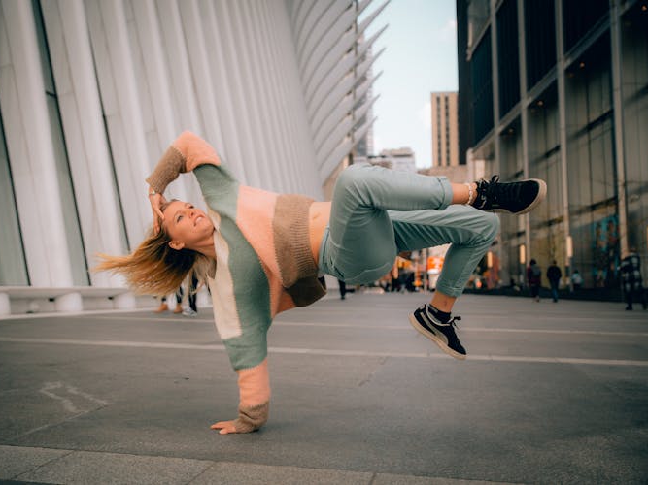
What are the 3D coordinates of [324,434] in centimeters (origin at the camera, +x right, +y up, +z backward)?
(0, -92, -283)

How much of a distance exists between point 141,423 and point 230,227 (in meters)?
1.12

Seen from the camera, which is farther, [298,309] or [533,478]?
[298,309]

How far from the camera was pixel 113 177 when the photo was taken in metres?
18.1

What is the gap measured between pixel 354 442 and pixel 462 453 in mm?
487

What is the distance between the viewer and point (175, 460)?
239 cm

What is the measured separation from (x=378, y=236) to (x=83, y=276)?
14.1 m

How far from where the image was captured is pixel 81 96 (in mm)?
14310

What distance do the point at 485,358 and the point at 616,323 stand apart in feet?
19.4

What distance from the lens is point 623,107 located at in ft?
75.4

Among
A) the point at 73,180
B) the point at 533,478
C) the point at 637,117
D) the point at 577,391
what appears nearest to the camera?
the point at 533,478

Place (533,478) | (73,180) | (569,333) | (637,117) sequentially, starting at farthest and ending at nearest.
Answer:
(637,117) > (73,180) > (569,333) > (533,478)

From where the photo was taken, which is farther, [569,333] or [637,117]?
[637,117]

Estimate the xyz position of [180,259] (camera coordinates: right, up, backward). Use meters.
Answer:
(-0.86, -0.10, -3.50)

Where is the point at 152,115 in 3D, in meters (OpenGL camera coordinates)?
(-5.20, 3.84, -17.81)

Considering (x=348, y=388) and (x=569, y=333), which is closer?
(x=348, y=388)

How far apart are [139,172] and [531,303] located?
15.2 metres

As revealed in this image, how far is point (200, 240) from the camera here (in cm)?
314

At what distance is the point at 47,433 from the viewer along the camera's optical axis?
285 cm

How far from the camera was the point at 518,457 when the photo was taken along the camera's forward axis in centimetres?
242

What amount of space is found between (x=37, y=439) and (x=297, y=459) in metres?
1.25

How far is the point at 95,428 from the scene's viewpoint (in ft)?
9.61

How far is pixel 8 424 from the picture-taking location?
9.79ft
